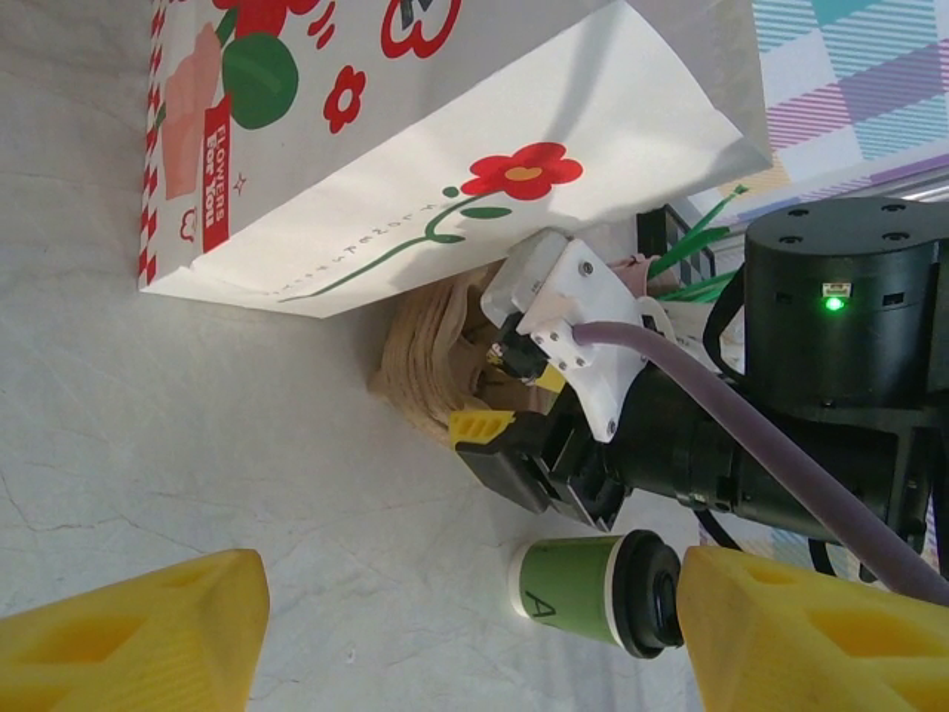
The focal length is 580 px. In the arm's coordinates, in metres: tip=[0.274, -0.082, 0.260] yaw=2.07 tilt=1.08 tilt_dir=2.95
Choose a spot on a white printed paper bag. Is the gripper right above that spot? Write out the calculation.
White printed paper bag: at (490, 163)
Going straight down, the gripper lands at: (24, 551)
Offset right in the picture ~ 0.053 m
Offset up in the picture ~ 0.120 m
Picture right, in the arm's axes = (cos(yaw), sin(yaw)) = (cos(2.07), sin(2.07)) = (-0.479, 0.878)
Picture up, in the arm's axes = (-sin(yaw), cos(yaw)) = (-0.878, -0.479)
Move = offset right * picture right + offset up * picture up = 0.053 * (-0.479, 0.878) + 0.120 * (-0.878, -0.479) = (-0.131, -0.011) m
Goal = tip + move = (0.274, -0.082) + (-0.131, -0.011) = (0.143, -0.093) m
Distance to move = sqrt((-0.131)**2 + (-0.011)**2) = 0.131 m
Lined up (within 0.02 m)? 0.131 >= 0.02, so no
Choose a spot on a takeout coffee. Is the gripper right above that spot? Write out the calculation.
Takeout coffee: at (576, 585)
Going straight down, the gripper lands at: (24, 551)
Offset right in the picture ~ 0.324 m
Offset up in the picture ~ -0.031 m
Picture right, in the arm's axes = (cos(yaw), sin(yaw)) = (cos(2.07), sin(2.07)) = (-0.479, 0.878)
Picture up, in the arm's axes = (-sin(yaw), cos(yaw)) = (-0.878, -0.479)
Move = offset right * picture right + offset up * picture up = 0.324 * (-0.479, 0.878) + (-0.031) * (-0.878, -0.479) = (-0.128, 0.299) m
Goal = tip + move = (0.274, -0.082) + (-0.128, 0.299) = (0.146, 0.217) m
Distance to move = sqrt((-0.128)**2 + 0.299**2) = 0.325 m
Lined up (within 0.02 m)? 0.325 >= 0.02, so no
